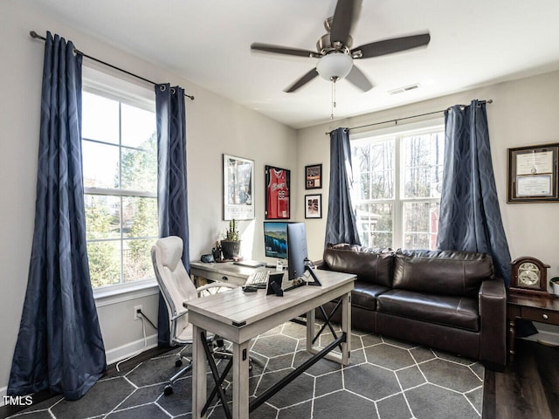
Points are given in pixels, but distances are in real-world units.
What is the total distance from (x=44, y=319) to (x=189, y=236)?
132 cm

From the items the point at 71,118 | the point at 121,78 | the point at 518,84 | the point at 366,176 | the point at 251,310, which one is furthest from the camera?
the point at 366,176

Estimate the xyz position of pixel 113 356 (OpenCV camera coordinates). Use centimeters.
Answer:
(-143, 127, 244)

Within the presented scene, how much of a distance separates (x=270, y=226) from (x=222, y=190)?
139 cm

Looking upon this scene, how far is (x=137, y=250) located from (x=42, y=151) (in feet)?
3.71

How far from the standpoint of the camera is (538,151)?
291 cm

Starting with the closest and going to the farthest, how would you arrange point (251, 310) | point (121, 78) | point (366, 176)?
point (251, 310)
point (121, 78)
point (366, 176)

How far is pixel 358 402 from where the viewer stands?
1.91 m

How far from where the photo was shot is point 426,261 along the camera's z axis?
3.14m

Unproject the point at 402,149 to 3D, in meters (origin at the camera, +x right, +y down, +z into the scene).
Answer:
(1.67, -0.81, 3.84)

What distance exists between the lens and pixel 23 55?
6.53ft

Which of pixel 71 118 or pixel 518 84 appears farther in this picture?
pixel 518 84

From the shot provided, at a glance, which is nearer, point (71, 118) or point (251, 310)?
point (251, 310)

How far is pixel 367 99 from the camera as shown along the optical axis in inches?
141

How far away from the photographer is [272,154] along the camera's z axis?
4.30m

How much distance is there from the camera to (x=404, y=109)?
3.75 m

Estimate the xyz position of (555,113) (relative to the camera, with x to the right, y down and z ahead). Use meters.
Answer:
(2.79, -0.98, 2.86)

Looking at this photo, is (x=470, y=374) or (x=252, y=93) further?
(x=252, y=93)

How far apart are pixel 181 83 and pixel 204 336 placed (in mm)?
2560

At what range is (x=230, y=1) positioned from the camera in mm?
1911

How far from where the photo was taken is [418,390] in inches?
80.4

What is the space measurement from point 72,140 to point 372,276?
3.25m

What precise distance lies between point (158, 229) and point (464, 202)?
3.31 m
